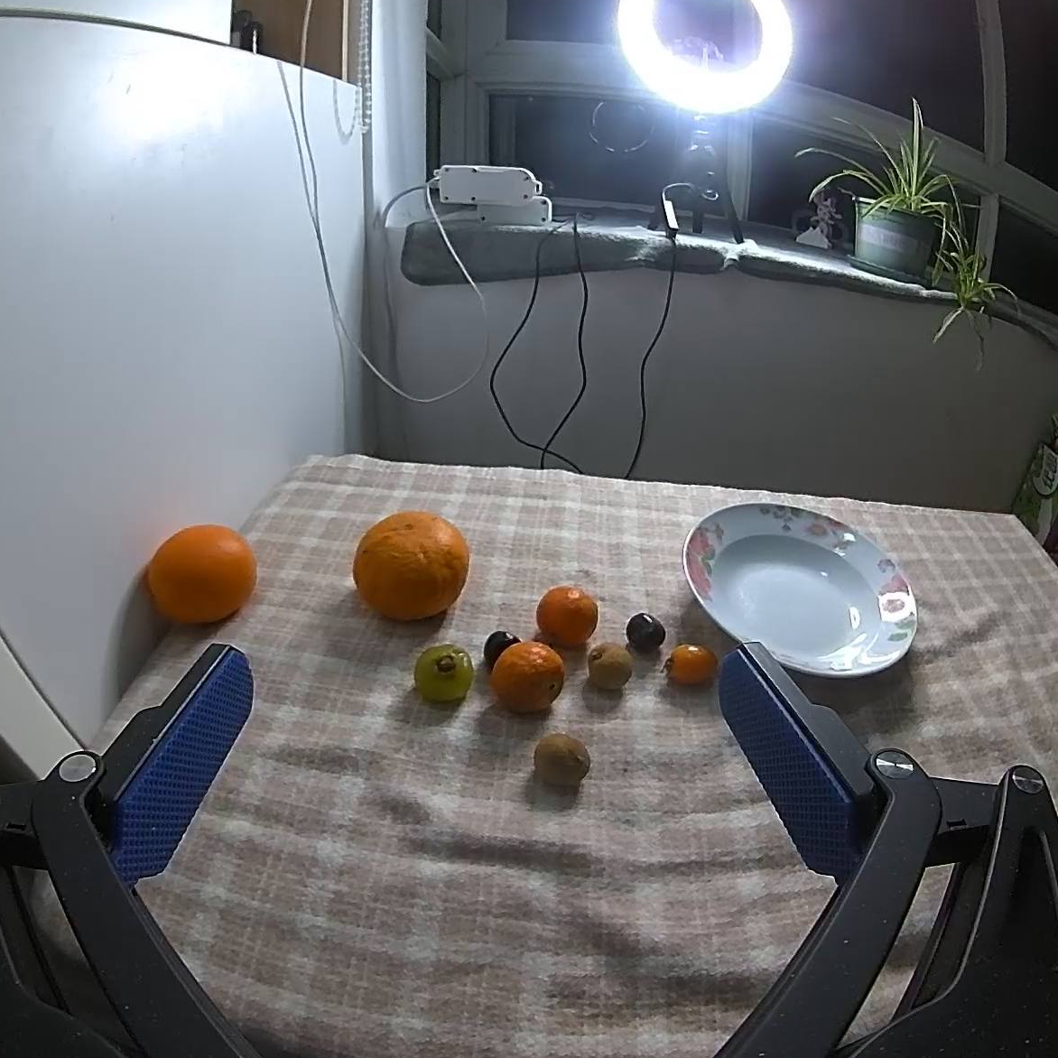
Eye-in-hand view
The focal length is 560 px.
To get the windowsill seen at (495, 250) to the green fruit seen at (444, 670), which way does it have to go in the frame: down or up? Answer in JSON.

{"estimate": "down"}

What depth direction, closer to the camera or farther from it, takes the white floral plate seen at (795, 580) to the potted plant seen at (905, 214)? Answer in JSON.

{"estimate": "farther"}

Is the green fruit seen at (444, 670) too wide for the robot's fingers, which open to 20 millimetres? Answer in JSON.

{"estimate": true}

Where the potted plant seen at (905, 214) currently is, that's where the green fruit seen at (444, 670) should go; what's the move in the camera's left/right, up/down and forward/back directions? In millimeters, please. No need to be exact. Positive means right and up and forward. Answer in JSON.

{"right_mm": 634, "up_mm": 495, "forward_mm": 286}

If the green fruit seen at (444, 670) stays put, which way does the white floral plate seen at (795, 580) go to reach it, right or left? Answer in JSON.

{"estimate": "left"}

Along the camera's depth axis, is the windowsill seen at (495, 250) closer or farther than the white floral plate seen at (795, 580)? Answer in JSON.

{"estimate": "farther"}

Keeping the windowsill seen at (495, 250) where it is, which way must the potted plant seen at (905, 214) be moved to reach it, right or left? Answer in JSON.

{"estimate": "left"}

